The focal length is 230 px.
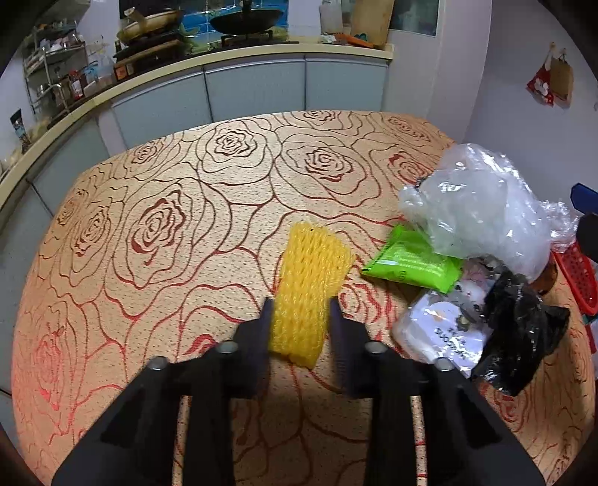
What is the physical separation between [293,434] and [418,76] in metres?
1.008

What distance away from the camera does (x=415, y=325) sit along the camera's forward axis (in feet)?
0.319

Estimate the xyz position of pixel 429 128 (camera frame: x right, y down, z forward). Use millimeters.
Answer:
(226, -208, 313)

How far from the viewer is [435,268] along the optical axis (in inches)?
4.18

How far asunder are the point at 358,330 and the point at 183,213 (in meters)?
0.164

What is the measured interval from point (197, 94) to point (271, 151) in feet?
2.145

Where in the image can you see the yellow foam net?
(308,288)

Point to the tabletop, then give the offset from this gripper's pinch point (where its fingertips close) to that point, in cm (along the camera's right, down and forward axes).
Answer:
[179, 231], offset (-9.4, -4.8, 3.6)

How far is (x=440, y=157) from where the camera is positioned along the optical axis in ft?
0.812

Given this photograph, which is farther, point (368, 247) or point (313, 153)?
point (313, 153)

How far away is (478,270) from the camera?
3.93 inches

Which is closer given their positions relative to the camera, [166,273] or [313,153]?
[166,273]

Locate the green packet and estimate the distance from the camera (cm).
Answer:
(411, 261), 11.7 cm

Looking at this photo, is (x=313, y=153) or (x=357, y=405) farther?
(x=313, y=153)

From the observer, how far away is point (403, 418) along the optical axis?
0.046 meters

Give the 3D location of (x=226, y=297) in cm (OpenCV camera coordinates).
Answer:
(-4.4, 3.0, 13.3)

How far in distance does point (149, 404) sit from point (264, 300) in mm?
84

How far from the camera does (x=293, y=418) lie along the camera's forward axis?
0.092 m

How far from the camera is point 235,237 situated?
16.2 cm

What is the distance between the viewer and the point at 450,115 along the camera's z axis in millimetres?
670
